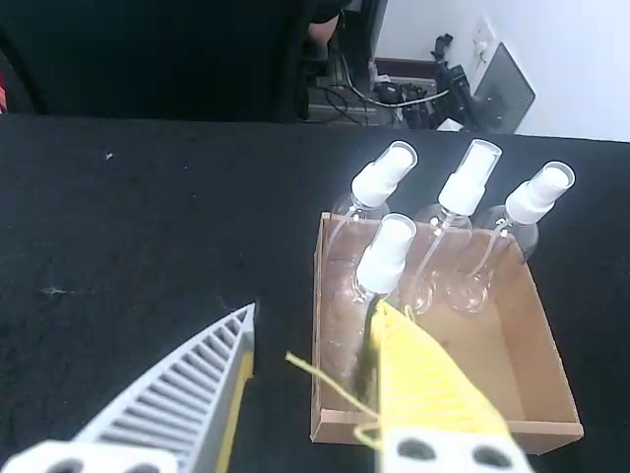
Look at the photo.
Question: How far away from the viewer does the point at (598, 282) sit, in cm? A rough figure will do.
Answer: 38 centimetres

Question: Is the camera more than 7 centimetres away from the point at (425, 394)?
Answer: yes

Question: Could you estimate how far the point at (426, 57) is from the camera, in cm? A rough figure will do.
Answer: 168 centimetres

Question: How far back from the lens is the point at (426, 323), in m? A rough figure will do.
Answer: 0.34 metres

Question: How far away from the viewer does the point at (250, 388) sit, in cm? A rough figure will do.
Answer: 30 centimetres

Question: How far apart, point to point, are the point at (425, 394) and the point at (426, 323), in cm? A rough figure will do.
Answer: 26 centimetres

